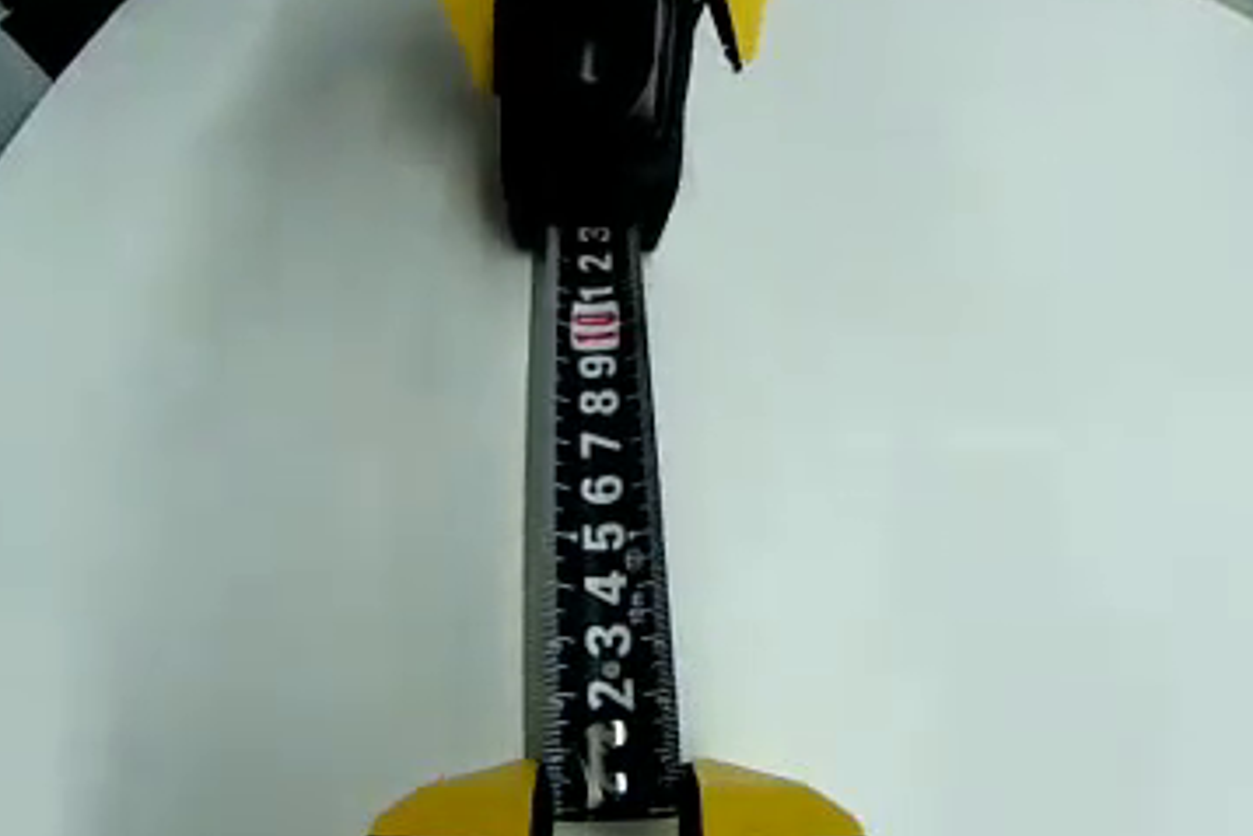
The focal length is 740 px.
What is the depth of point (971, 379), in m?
0.180
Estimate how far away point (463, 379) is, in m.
0.170
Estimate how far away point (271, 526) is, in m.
0.148
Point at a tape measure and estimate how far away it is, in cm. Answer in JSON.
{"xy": [607, 711], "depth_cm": 12.1}
